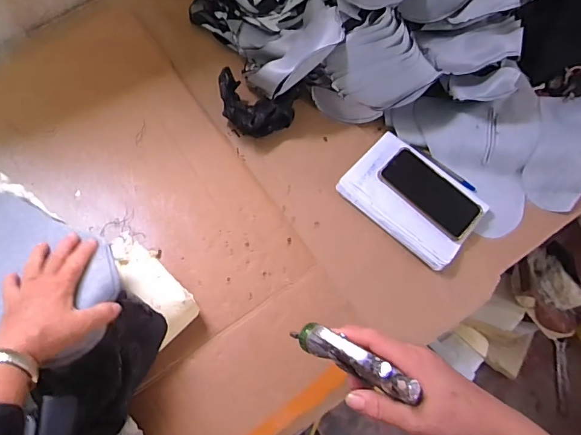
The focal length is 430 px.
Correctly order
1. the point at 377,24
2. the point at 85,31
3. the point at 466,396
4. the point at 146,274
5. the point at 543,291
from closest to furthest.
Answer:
the point at 466,396, the point at 146,274, the point at 377,24, the point at 85,31, the point at 543,291

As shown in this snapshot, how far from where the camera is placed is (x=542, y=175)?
762 millimetres

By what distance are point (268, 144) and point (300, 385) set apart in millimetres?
388

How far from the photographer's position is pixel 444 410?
13.86 inches

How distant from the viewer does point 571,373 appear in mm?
1439

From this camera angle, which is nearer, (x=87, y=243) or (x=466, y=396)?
(x=466, y=396)

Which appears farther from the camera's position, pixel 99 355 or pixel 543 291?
pixel 543 291

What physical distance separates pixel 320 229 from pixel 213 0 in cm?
49.1

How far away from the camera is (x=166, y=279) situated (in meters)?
0.574

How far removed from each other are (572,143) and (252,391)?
0.651 meters

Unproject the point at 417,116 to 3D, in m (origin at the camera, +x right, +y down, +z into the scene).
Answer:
(0.222, -0.183, 0.793)

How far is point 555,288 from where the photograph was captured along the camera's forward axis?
117.3 cm

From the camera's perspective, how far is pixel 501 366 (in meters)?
1.364

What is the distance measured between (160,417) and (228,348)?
4.96 inches

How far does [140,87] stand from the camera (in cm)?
73.2

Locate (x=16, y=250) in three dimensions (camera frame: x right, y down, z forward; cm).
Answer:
(-35.0, 4.2, 50.9)

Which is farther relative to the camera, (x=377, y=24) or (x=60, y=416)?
(x=377, y=24)

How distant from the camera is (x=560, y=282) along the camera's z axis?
116.5 cm

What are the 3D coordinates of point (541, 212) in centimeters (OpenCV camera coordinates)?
(41.1, -1.0, 76.0)

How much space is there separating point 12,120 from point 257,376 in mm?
595

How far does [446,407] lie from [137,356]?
0.364 m

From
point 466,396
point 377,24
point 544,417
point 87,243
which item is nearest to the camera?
point 466,396

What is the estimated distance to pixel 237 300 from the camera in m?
0.629
